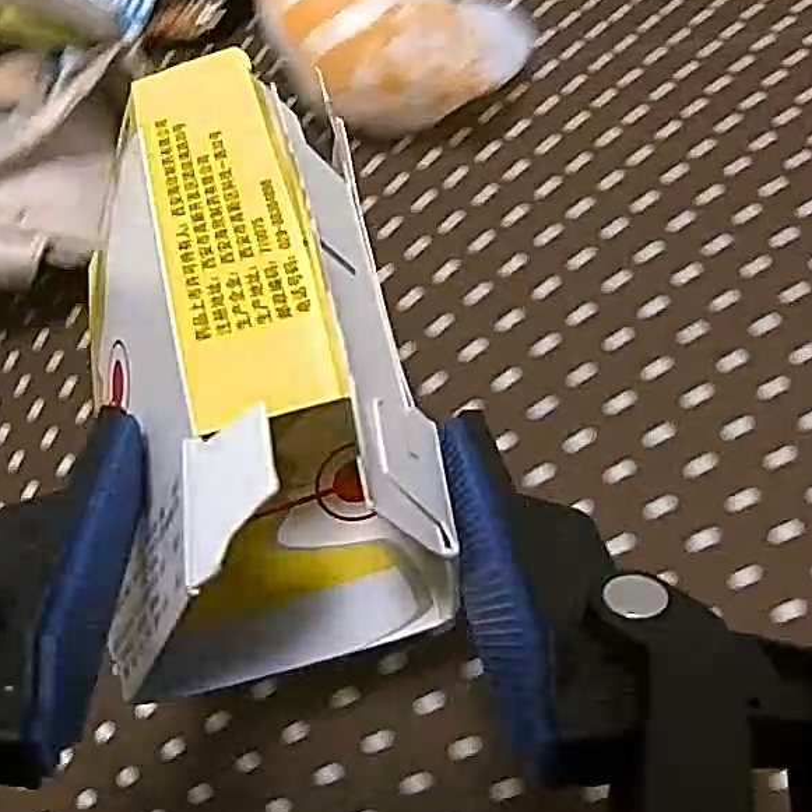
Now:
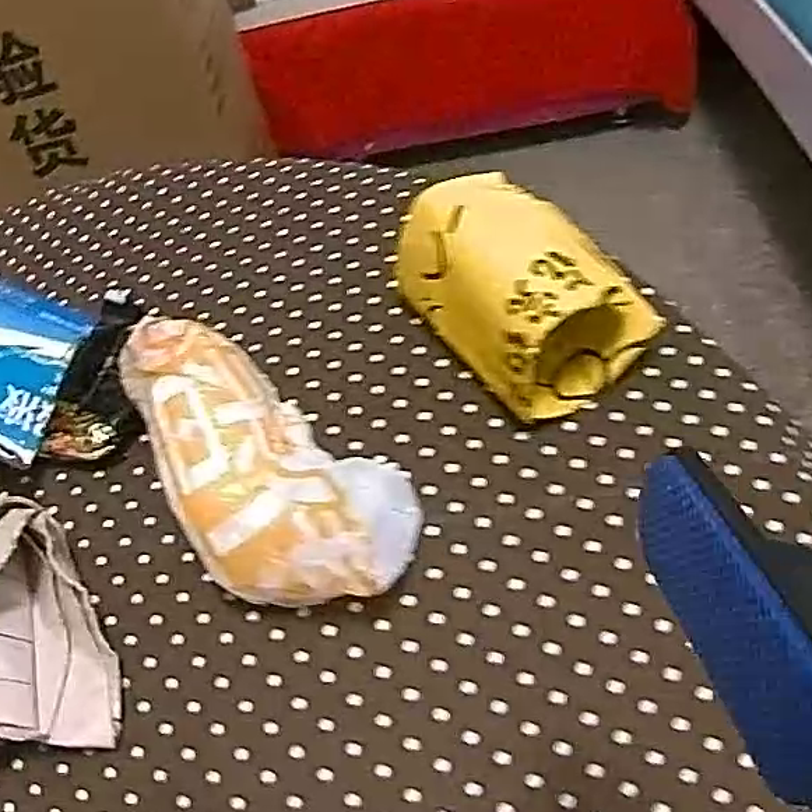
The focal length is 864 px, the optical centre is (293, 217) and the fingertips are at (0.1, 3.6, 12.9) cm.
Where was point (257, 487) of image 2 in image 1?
out of view
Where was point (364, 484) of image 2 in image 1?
[476, 12]
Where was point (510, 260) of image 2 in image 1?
out of view
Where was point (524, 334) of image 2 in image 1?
out of view
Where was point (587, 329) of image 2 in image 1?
out of view
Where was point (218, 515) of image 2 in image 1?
[318, 18]
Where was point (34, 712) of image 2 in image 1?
[95, 228]
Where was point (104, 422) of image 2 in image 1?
[211, 2]
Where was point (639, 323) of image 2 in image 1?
out of view
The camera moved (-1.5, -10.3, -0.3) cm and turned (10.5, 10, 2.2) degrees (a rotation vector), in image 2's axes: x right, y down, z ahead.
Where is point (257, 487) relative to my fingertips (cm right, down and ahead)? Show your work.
Same point in image 1: out of view, so can't triangulate
Estimated depth ≈ 25.8 cm
Right of the camera ≈ -1.1 cm
Down from the camera ≈ 8.4 cm
From the fingertips = (right, down, depth) − fingertips = (-1.1, 8.4, 25.8) − (0.1, 3.6, 12.9) = (-1.2, 4.8, 12.9) cm
Between the fingers? no
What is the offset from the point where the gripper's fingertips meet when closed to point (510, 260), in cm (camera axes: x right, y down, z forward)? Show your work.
Same point in image 1: out of view, so can't triangulate
Estimated depth ≈ 28.9 cm
Right of the camera ≈ 7.4 cm
Down from the camera ≈ 1.5 cm
From the fingertips = (right, down, depth) − fingertips = (7.4, 1.5, 28.9) − (0.1, 3.6, 12.9) = (7.3, -2.1, 16.0) cm
Between the fingers? no
